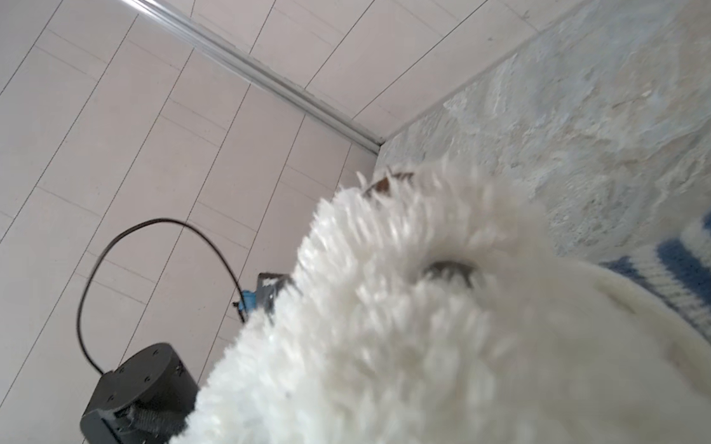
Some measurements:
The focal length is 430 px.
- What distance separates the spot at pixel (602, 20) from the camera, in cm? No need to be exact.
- 51 cm
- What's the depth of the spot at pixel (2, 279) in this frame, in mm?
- 607 mm
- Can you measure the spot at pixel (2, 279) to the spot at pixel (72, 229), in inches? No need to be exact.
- 5 in
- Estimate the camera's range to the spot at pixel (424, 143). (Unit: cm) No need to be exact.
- 76 cm
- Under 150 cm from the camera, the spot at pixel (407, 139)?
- Yes
